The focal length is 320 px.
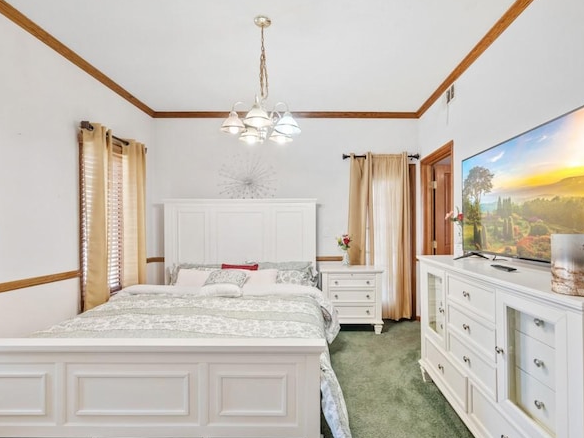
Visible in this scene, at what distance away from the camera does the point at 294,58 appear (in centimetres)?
281

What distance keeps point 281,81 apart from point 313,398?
2827 millimetres

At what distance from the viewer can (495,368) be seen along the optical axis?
1612 millimetres

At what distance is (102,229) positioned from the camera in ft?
9.59

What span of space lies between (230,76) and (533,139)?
2.56 m

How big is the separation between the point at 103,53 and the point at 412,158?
3.55 metres

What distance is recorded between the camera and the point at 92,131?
2.91m

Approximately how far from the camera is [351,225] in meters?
4.11

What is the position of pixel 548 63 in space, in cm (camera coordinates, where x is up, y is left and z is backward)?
(89, -147, -186)

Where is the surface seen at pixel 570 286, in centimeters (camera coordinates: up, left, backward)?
(-25, -104, -119)

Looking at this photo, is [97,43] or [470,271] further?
[97,43]

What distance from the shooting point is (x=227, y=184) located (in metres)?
4.21

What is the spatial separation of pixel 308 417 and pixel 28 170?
2546mm

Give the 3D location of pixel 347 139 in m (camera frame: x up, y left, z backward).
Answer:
(1.04, -0.73, -4.23)

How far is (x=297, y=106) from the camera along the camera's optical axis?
398 centimetres

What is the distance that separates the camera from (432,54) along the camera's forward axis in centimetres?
277

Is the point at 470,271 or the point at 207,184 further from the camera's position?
the point at 207,184

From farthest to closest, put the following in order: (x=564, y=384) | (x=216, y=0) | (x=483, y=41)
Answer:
1. (x=483, y=41)
2. (x=216, y=0)
3. (x=564, y=384)

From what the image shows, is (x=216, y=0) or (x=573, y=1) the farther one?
(x=216, y=0)

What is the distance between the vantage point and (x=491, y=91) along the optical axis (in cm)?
246

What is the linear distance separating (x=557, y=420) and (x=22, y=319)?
10.3ft

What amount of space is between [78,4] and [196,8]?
78 cm

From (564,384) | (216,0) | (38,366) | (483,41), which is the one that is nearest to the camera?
(564,384)
